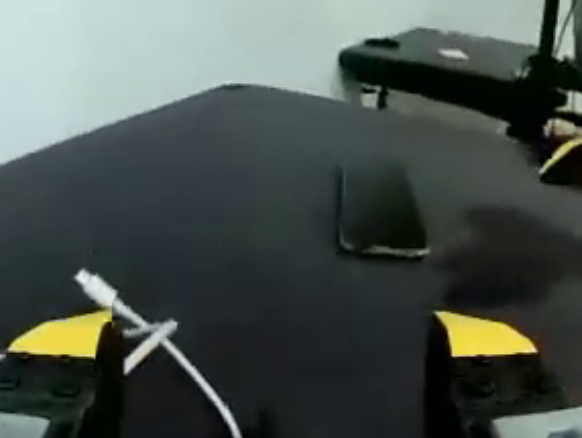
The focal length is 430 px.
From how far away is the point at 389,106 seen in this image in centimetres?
129.9

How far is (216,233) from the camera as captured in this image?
37.0 centimetres

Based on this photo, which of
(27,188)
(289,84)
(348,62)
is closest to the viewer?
(27,188)

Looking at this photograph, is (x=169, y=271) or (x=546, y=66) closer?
(x=169, y=271)

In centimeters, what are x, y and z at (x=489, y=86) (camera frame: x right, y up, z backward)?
(55.3, 33.9, -106.1)

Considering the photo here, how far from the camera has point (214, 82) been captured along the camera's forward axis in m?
0.75

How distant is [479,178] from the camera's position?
1.607 feet

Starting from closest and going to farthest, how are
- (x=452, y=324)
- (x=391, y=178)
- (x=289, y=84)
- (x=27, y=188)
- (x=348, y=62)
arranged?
(x=452, y=324), (x=27, y=188), (x=391, y=178), (x=289, y=84), (x=348, y=62)

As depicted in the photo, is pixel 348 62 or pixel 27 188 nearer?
pixel 27 188

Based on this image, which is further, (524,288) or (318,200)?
(318,200)

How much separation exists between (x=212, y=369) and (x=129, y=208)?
203mm

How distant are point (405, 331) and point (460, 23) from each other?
222.6 cm

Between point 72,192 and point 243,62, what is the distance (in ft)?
1.68

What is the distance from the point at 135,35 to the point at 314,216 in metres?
0.39

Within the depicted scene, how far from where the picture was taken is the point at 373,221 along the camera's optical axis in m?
0.39

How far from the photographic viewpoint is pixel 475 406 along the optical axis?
74mm

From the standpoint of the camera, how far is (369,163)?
508 millimetres

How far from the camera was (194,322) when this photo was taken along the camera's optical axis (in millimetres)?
278

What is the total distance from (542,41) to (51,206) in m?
0.91

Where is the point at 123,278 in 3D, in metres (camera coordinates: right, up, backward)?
(-0.124, -0.048, -0.306)

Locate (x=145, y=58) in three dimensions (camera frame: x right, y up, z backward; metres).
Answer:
(-0.219, 0.235, -0.588)

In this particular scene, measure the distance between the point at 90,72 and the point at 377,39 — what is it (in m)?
1.06

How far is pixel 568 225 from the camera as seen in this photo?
1.305 ft
